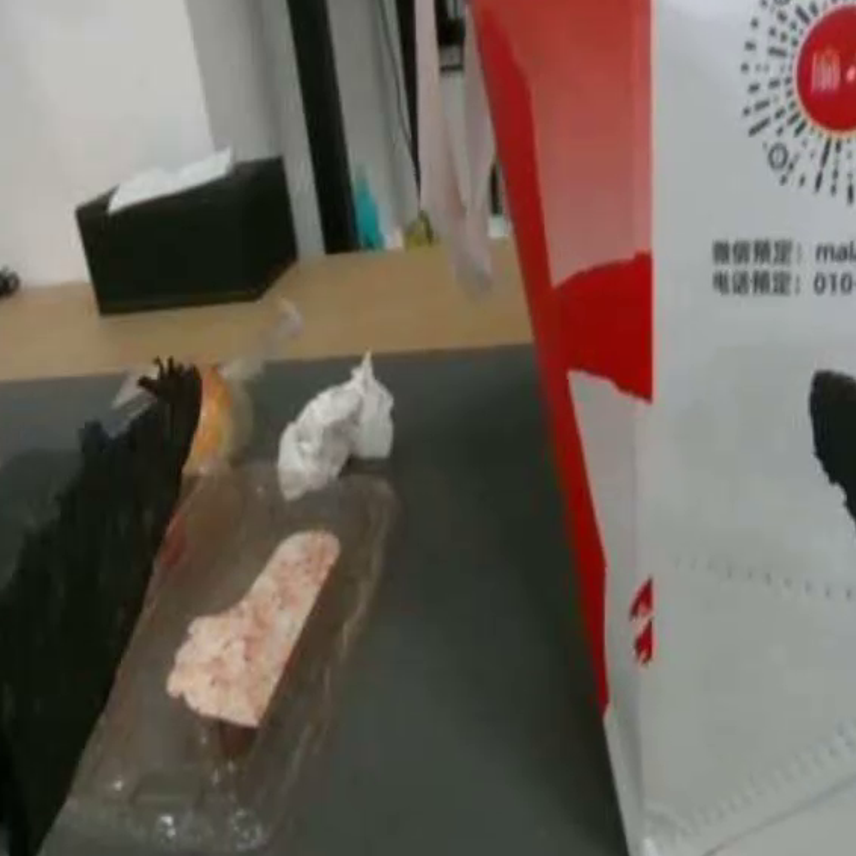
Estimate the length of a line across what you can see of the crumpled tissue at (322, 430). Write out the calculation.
Physical span ≈ 8.5 cm
Opposite edges: (279, 450), (392, 399)
Span in pixels = √((392 - 279)² + (450 - 399)²) = 124 px
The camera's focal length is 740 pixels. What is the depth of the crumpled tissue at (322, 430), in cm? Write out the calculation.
Depth = focal length · physical span / span in pixels = 740 · 8.5 / 124 = 50.7 cm
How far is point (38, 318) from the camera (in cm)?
87.7
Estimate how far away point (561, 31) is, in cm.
21.7
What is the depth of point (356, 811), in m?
0.293
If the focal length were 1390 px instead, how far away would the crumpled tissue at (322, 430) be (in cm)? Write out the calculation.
Depth = focal length · physical span / span in pixels = 1390 · 8.5 / 124 = 95.3 cm
